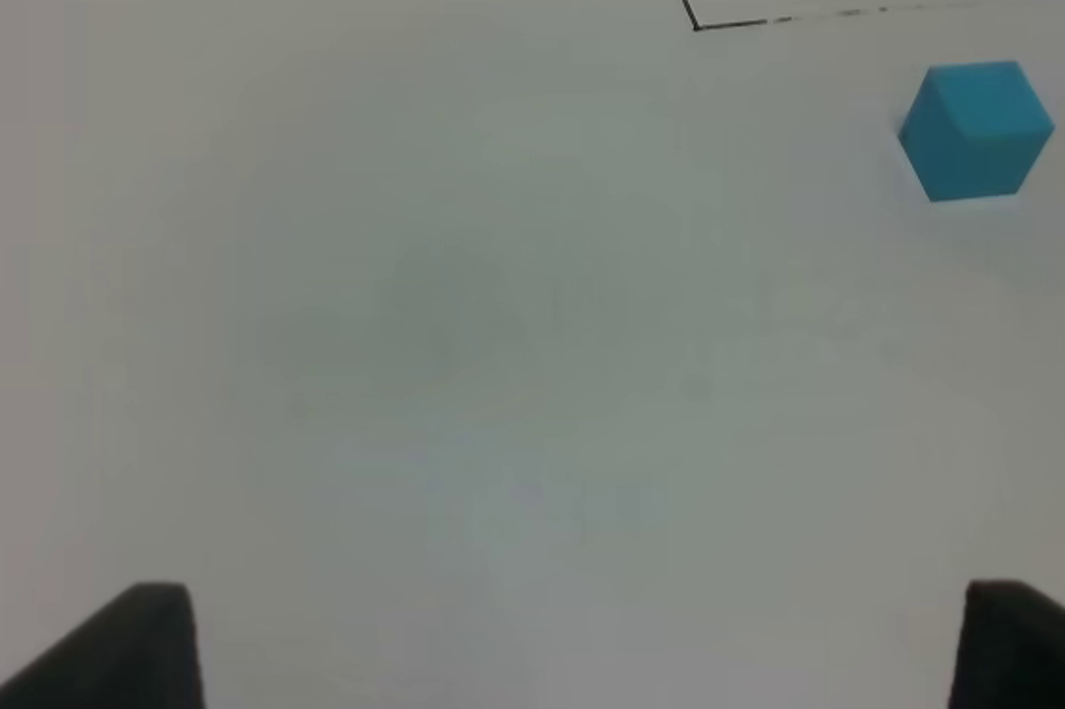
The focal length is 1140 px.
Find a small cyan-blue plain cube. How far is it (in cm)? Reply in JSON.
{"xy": [975, 134], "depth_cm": 44.2}
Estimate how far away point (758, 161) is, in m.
0.470
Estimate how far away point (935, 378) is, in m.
0.418
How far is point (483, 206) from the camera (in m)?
0.440
